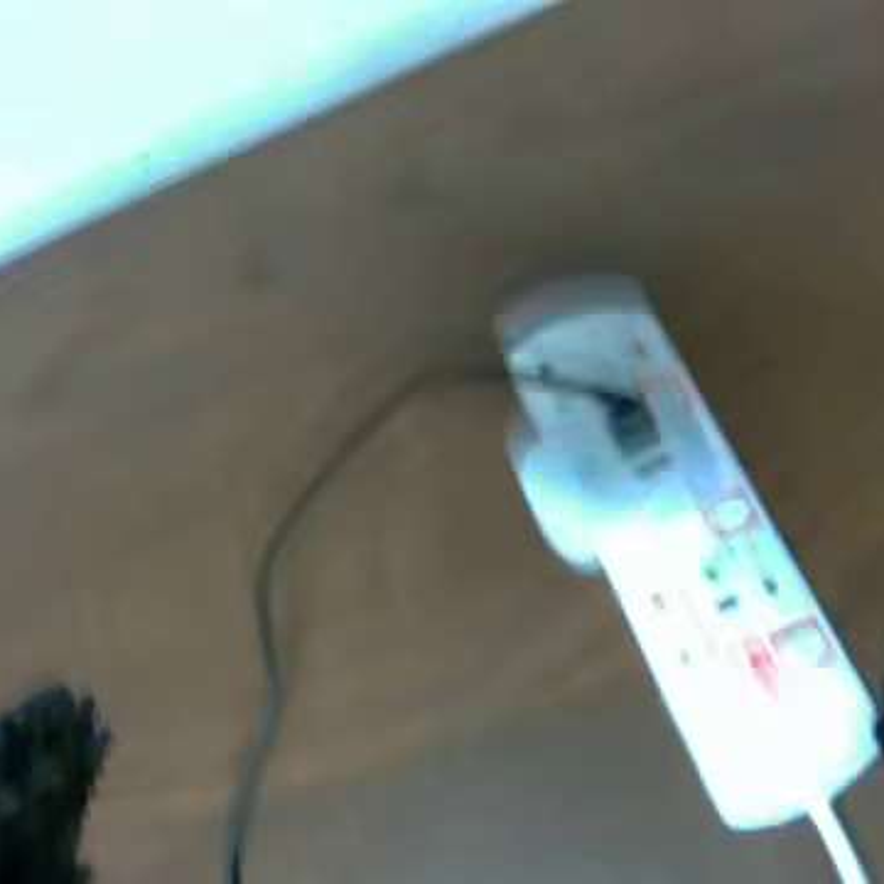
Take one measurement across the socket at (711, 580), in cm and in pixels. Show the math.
Actual size ≈ 6.7 cm
Edge pixels: (629, 627), (783, 540)
Size in the image = √((783 - 629)² + (627 - 540)²) = 177 px
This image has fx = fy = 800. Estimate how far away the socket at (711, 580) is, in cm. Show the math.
Distance from the camera = focal length × actual size / size in the image = 800 × 6.7 / 177 = 30.3 cm
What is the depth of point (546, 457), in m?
0.294
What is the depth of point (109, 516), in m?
0.396
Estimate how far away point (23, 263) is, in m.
0.472
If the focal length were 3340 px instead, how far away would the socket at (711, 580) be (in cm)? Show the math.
Distance from the camera = focal length × actual size / size in the image = 3340 × 6.7 / 177 = 126.4 cm
